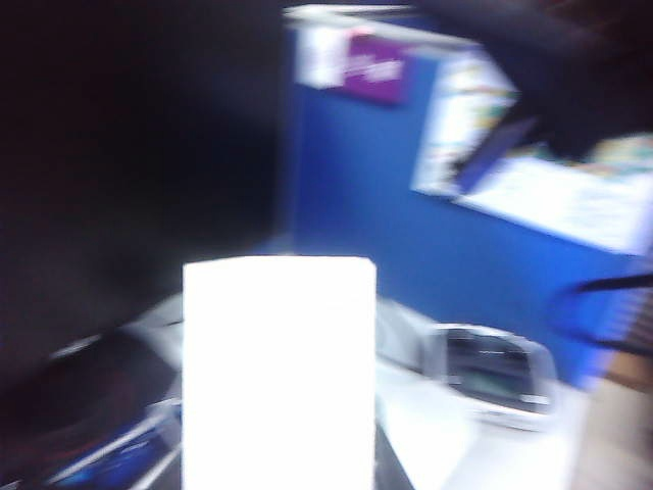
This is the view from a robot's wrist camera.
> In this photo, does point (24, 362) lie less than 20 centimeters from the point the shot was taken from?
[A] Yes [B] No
B
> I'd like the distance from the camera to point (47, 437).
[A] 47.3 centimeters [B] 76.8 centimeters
A
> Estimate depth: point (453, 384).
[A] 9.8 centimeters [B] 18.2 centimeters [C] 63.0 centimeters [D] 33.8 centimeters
C
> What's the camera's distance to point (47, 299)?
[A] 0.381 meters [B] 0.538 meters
A
